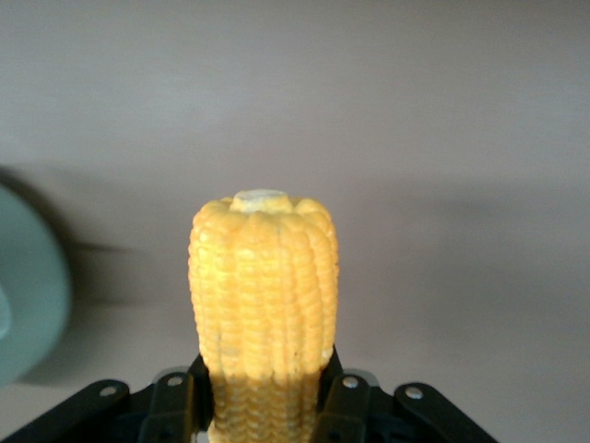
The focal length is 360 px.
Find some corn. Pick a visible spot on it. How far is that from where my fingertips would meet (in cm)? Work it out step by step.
Where the fingertips would meet: pixel (273, 353), depth ≈ 16.4 cm
Corn: pixel (263, 249), depth ≈ 11.1 cm
Forward = object depth − fingertip depth = 11.1 − 16.4 = -5.3 cm
Right of the fingertips ≈ 0.0 cm
Down from the fingertips ≈ -5.1 cm
Straight-line distance = √(forward² + right² + down²) = √((-5.3)² + 0.0² + (-5.1)²) = 7.4 cm
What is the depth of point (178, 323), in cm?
40.3
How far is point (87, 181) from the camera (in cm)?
37.7
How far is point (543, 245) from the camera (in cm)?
33.3
